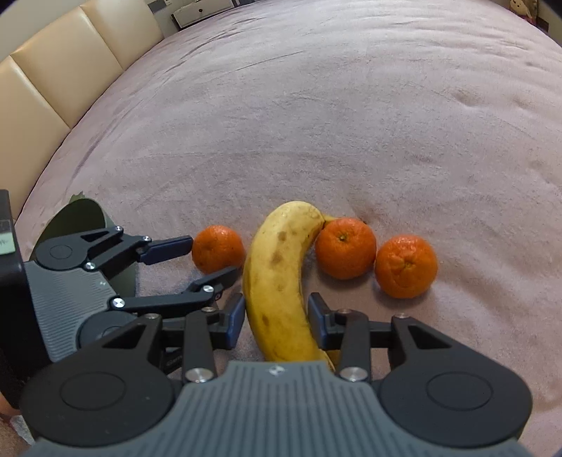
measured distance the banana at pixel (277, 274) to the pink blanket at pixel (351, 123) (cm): 22.4
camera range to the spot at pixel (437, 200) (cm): 19.8
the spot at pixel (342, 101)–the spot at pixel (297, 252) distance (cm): 25.3
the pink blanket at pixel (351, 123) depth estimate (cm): 27.9
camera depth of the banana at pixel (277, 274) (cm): 13.8
